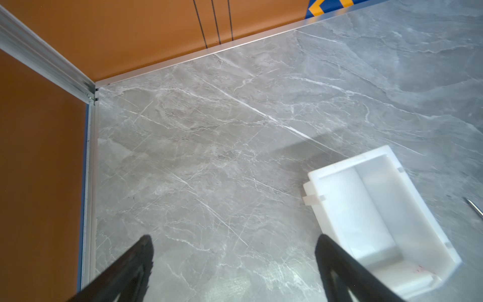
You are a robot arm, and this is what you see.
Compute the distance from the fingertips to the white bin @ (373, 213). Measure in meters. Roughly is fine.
0.30 m
